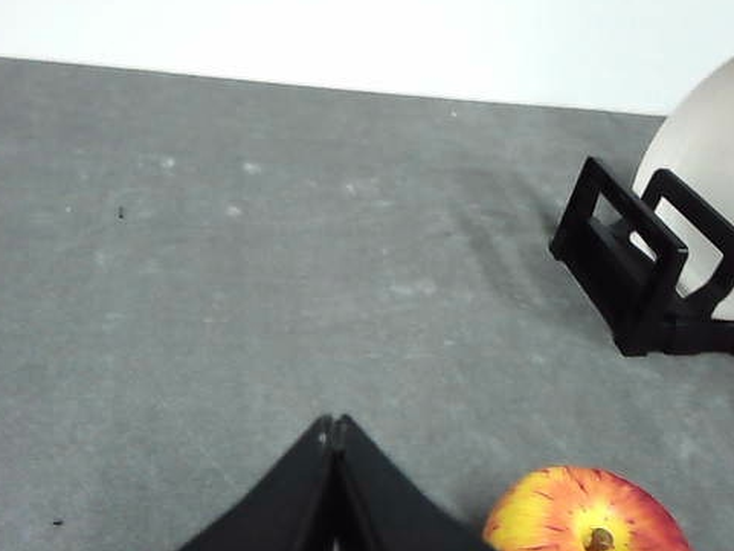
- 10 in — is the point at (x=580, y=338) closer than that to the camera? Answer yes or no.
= No.
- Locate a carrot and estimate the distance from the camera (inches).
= No carrot in view.
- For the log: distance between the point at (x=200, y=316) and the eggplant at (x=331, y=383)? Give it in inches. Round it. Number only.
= No eggplant in view.
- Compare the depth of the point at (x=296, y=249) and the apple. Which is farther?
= point at (x=296, y=249)
